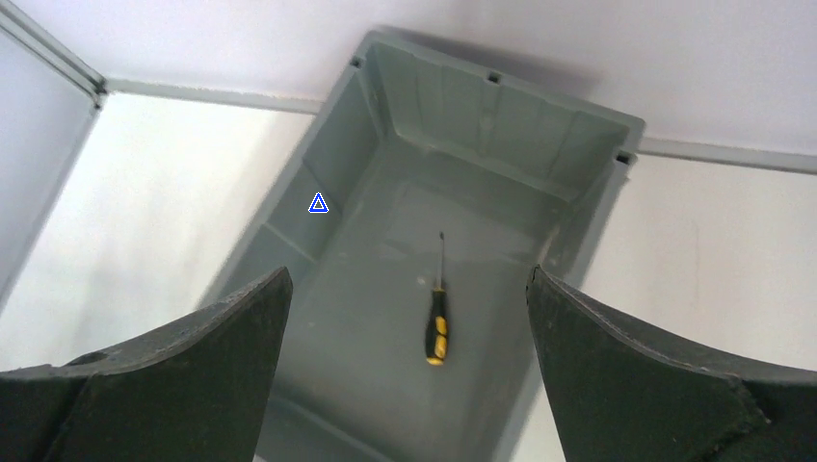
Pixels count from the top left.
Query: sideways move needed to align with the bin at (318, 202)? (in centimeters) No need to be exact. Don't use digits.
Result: Ten centimetres to the left
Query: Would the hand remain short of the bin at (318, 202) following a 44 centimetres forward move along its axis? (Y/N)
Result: N
